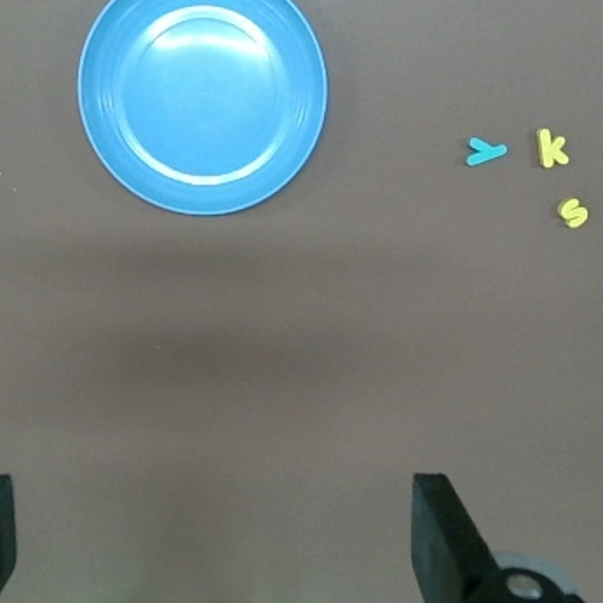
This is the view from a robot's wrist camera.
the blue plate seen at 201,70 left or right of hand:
left
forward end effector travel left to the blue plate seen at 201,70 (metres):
0.40
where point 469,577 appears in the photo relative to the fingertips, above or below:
below
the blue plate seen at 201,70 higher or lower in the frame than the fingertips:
higher
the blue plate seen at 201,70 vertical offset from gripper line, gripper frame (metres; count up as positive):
0.16
